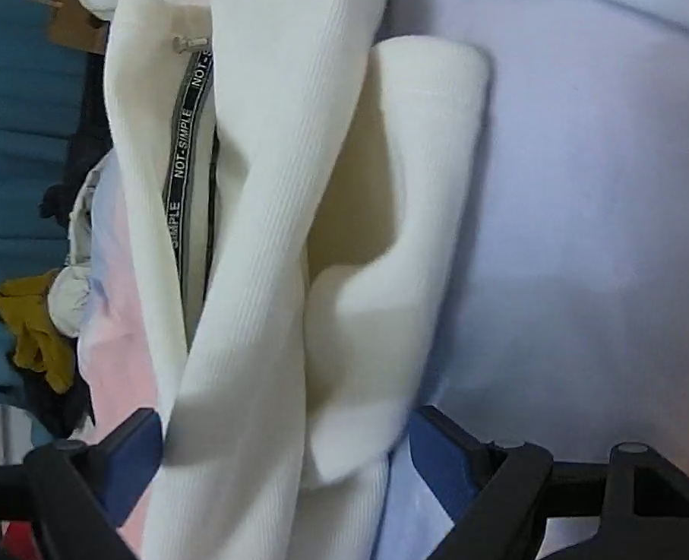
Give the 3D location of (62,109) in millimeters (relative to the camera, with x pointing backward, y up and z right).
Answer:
(-1561, 543, -872)

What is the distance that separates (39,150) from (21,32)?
16.59 inches

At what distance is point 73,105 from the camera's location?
1.580 meters

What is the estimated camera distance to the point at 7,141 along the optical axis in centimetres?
146.5

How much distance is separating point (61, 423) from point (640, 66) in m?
1.424

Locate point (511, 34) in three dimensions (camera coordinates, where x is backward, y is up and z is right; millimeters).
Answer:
(-144, 69, 48)

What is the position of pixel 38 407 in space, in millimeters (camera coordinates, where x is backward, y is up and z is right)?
(-1249, -323, -765)

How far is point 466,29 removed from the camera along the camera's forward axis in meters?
0.160

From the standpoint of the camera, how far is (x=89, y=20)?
1330 millimetres

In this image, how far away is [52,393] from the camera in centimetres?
123.4

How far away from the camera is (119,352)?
18.95 inches

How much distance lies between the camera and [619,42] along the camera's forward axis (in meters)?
0.114

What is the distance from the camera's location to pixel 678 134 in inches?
4.08

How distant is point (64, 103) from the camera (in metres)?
1.565
